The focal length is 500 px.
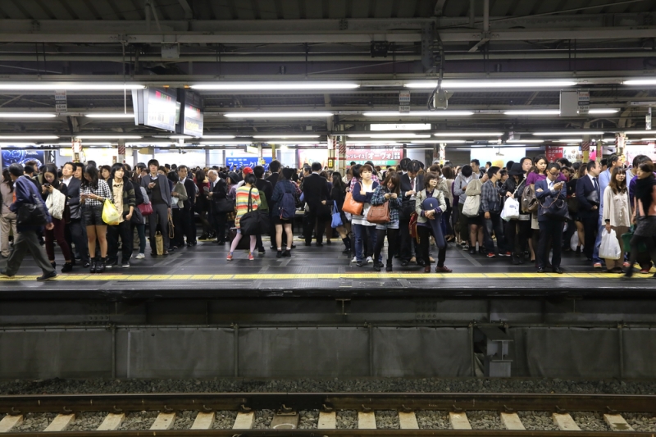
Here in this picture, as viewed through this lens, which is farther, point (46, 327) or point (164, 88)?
point (164, 88)

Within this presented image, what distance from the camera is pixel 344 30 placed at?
7.82m

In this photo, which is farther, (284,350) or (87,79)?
(87,79)

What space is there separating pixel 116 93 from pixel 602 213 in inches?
494

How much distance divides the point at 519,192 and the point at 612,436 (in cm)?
430

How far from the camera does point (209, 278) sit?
7.14m

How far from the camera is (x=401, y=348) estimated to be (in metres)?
6.01

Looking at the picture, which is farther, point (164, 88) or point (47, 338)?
point (164, 88)

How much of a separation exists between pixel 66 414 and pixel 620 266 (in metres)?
7.67

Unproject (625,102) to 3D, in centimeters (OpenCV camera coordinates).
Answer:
(873, -342, 1457)

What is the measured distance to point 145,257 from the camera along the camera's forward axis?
9344 millimetres

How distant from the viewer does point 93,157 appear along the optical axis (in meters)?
24.4

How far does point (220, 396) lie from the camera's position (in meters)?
5.07

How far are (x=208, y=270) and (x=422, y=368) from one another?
369 centimetres

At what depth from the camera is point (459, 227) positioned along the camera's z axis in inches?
392

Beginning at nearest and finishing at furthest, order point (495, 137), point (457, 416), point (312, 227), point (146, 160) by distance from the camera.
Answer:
point (457, 416) → point (312, 227) → point (495, 137) → point (146, 160)

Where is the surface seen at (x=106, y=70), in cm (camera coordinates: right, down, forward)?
(-488, -325, 1091)

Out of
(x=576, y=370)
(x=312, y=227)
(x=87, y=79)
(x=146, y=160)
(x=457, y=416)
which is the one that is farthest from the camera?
(x=146, y=160)

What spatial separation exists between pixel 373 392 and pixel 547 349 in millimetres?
2259

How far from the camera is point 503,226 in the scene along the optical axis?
995cm

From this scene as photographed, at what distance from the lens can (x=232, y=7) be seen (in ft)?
25.6

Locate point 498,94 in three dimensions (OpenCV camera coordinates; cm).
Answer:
(503, -366, 1466)

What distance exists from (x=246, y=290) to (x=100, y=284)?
2.26 metres
